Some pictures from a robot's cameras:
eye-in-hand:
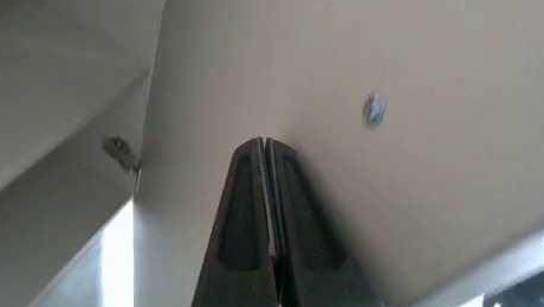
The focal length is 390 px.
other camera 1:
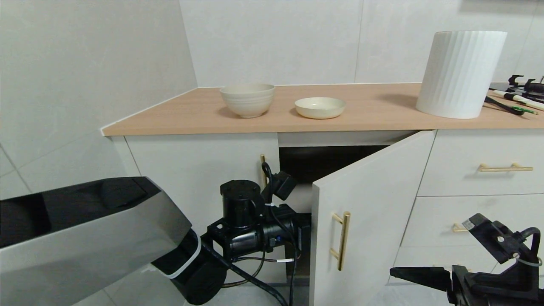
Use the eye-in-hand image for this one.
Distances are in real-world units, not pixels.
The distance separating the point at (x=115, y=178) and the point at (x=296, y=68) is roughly 562 millimeters.
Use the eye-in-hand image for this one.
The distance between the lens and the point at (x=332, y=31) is 116 millimeters.
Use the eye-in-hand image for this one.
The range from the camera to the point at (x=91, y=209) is 579 millimeters.
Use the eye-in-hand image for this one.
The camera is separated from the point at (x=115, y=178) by 619 millimeters.
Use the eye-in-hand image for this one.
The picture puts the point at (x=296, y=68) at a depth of 131 millimeters.
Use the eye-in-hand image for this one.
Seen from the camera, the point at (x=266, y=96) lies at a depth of 150 millimeters.
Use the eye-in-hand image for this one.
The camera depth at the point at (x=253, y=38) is 166 millimeters.
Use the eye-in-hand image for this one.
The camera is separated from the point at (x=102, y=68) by 419 millimeters.
